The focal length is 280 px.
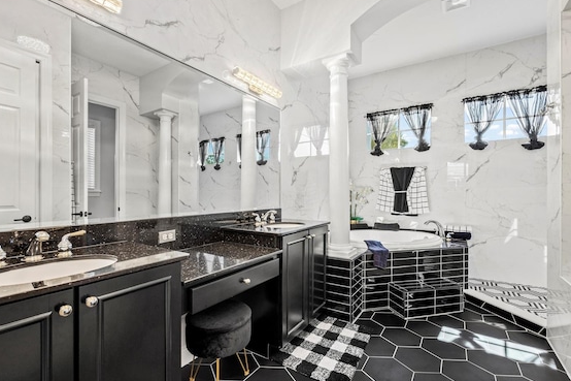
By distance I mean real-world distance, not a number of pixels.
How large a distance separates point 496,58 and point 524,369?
3720mm

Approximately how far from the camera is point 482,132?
12.6 ft

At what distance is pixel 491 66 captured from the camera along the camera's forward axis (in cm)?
380

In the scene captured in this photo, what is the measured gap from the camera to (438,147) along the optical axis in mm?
4139

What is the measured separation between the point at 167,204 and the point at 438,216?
380 cm

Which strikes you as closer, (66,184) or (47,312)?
(47,312)

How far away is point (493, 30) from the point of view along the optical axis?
3.40m

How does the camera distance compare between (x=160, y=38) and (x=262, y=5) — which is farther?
(x=262, y=5)

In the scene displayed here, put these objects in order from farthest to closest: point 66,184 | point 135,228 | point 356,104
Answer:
point 356,104
point 135,228
point 66,184

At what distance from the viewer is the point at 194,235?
79.2 inches

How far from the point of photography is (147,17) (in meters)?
1.72

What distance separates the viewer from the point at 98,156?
1511 mm

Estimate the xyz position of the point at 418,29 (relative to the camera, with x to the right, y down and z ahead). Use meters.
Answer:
(1.61, -1.94, 3.36)

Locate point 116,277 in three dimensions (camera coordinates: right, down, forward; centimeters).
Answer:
(-63, 32, 104)

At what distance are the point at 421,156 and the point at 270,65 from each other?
8.95 feet

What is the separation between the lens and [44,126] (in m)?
1.28

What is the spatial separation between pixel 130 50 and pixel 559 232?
3.07 metres

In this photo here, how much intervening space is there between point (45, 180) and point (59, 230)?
0.81ft

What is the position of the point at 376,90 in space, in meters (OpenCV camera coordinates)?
(1.50, -1.66, 4.60)

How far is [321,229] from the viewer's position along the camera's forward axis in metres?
2.53

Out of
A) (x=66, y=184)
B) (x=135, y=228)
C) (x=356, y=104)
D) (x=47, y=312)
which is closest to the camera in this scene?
(x=47, y=312)

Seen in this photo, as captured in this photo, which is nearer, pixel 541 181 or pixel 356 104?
pixel 541 181

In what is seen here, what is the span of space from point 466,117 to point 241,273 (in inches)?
156
